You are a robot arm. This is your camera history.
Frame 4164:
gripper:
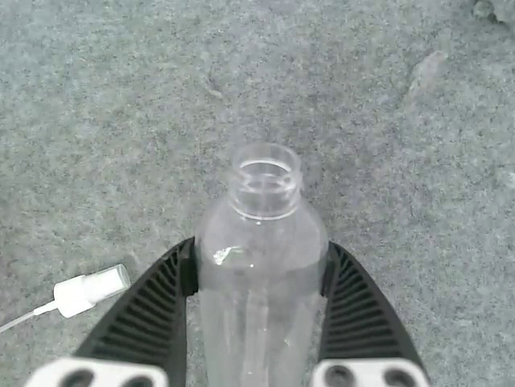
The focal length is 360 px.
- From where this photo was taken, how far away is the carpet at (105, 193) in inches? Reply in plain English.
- Roughly 10.5 inches.
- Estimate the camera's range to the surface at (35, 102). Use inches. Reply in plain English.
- Estimated at 11.2 inches.
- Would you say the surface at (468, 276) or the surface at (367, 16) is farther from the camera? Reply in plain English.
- The more distant is the surface at (367, 16).
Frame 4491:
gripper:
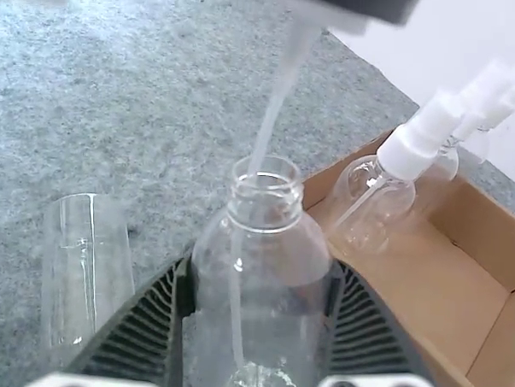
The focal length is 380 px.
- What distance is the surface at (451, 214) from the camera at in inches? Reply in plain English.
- 12.3 inches or so.
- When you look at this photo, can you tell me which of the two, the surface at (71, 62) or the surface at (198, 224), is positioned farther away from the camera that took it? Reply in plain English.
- The surface at (71, 62) is further away.
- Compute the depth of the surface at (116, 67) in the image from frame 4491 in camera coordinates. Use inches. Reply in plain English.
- The surface at (116, 67) in the image from frame 4491 sits about 13.4 inches away.
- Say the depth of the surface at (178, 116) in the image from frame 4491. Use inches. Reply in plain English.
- Looks like 12.7 inches.
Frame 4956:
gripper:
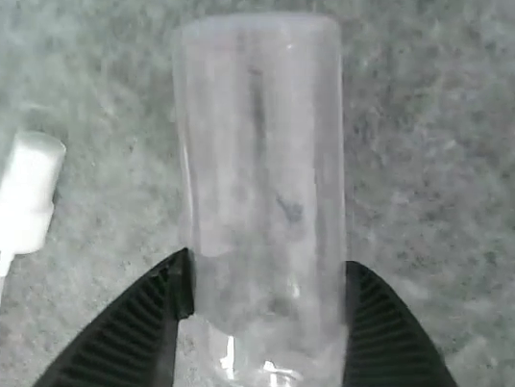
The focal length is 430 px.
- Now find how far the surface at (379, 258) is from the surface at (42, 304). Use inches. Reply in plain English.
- Looks like 5.8 inches.
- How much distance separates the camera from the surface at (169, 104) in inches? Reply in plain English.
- Looks like 6.0 inches.
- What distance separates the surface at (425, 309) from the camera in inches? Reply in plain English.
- It's 5.8 inches away.
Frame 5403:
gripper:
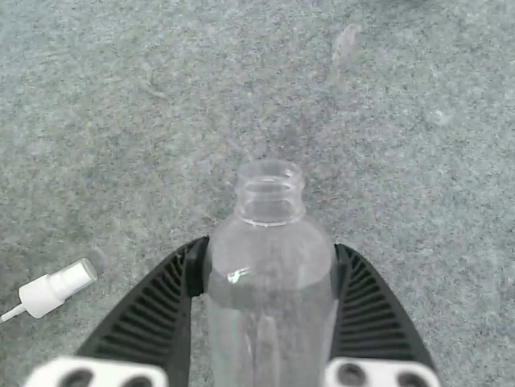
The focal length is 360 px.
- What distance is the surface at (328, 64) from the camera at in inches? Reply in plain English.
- Around 12.7 inches.
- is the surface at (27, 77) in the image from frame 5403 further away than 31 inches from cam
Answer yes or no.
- No
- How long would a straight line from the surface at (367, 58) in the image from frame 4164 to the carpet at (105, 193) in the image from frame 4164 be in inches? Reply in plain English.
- Approximately 9.2 inches.
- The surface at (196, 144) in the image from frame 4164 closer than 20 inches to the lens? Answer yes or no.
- Yes
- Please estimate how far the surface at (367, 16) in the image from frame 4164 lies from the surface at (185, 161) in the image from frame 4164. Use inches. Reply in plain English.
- Straight line: 7.9 inches.
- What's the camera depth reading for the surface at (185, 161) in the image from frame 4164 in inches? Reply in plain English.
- 10.8 inches from the camera.
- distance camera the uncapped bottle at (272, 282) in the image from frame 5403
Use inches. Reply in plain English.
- Roughly 4.7 inches from the viewpoint.
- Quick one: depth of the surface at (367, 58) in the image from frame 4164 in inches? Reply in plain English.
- 11.8 inches from the camera.
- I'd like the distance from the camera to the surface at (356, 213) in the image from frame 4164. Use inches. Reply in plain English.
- I'd estimate 10.5 inches.
